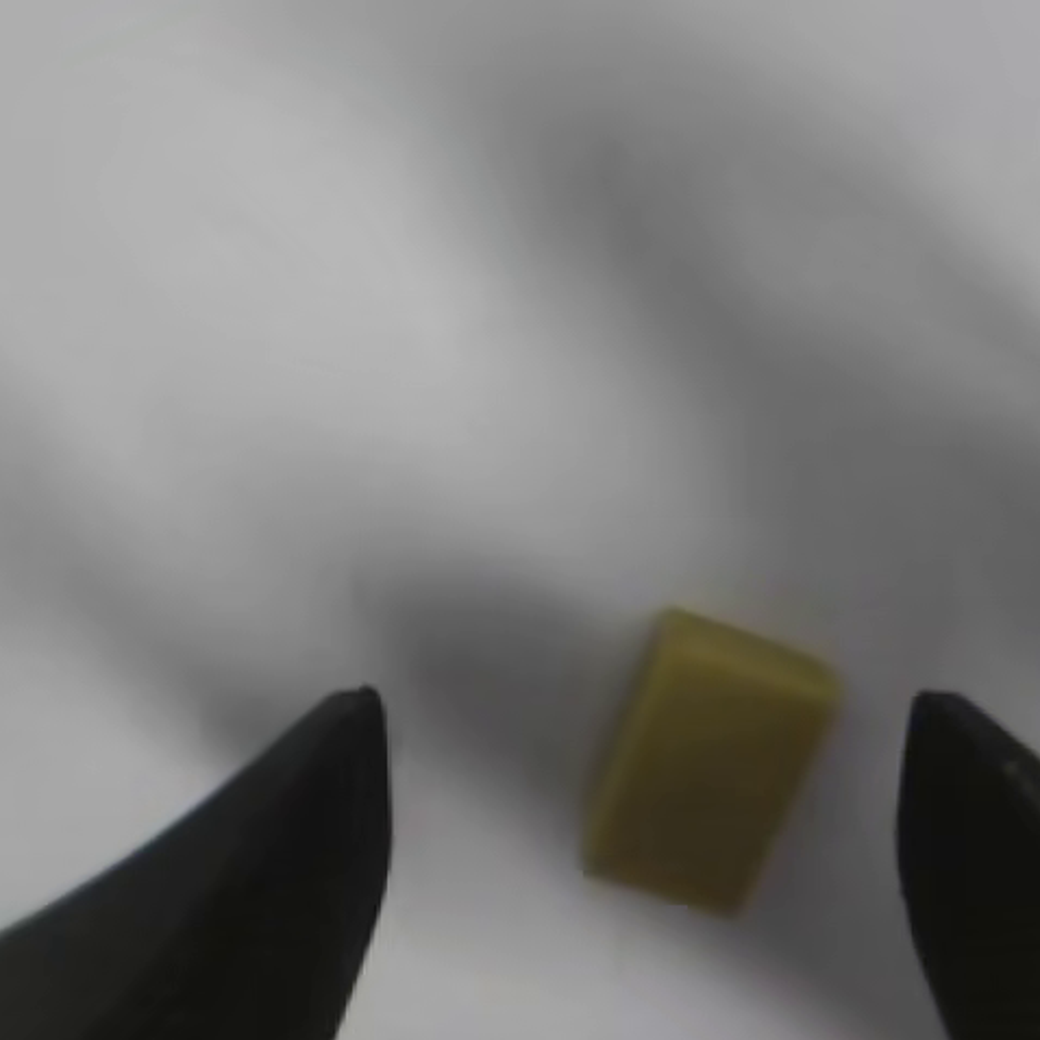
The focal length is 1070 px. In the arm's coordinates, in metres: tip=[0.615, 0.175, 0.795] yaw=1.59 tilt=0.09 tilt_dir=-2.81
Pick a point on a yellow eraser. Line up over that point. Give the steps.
Yellow eraser: pixel (706, 753)
Where the gripper would land: (639, 736)
Error right in the picture: about 0.008 m
Error up in the picture: about -0.002 m
Picture right, in the arm's axes = (cos(yaw), sin(yaw)) = (cos(1.59), sin(1.59)) = (-0.019, 1.000)
Picture up, in the arm's axes = (-sin(yaw), cos(yaw)) = (-1.000, -0.019)
Move = error right * picture right + error up * picture up = 0.008 * (-0.019, 1.000) + (-0.002) * (-1.000, -0.019) = (0.002, 0.008) m
Target = tip + move = (0.615, 0.175) + (0.002, 0.008) = (0.617, 0.183) m
Distance to move = sqrt(0.002^2 + 0.008^2) = 0.008 m
Lined up to begin with (within 0.02 m)? 0.008 < 0.02, so yes
